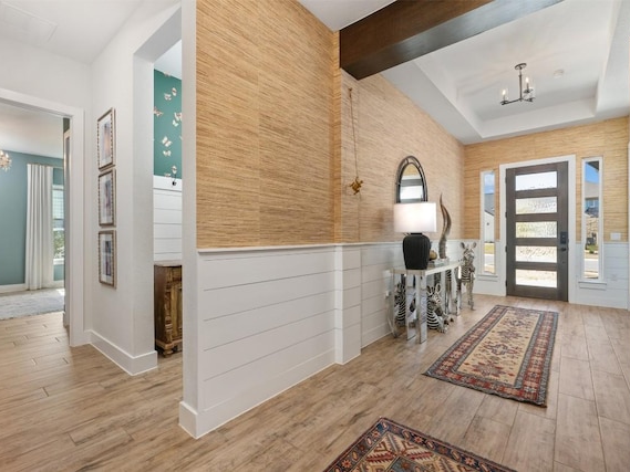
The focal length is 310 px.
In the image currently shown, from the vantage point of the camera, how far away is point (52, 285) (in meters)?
6.66

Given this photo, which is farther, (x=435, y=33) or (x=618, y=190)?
(x=618, y=190)

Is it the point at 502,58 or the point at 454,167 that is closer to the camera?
the point at 502,58

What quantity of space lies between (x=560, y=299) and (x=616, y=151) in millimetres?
2415

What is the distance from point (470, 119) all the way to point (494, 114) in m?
0.83

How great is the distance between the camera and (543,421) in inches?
72.1

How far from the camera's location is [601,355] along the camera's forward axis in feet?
9.32

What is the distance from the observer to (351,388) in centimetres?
219

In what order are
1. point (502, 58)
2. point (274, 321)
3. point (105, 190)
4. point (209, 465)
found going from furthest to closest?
point (502, 58) > point (105, 190) > point (274, 321) > point (209, 465)

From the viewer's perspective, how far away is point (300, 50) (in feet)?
7.74

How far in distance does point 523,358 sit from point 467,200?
13.1 feet

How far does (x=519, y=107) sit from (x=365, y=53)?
395cm

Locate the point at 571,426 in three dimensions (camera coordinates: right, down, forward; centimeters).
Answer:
(146, 108, 179)

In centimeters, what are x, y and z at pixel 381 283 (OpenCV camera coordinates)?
(71, 51, 333)

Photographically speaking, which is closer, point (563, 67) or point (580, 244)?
point (563, 67)

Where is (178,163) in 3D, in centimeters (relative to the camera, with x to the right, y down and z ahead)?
(-157, -84, 348)

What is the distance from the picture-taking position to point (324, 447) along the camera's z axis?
1.58 metres

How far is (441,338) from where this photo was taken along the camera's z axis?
3.27 meters

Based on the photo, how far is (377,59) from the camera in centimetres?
254

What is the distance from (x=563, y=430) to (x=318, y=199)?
2.08m

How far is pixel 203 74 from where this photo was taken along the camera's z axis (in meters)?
1.71

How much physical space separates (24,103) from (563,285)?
24.6 ft

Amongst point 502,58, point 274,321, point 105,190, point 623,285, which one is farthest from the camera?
point 623,285
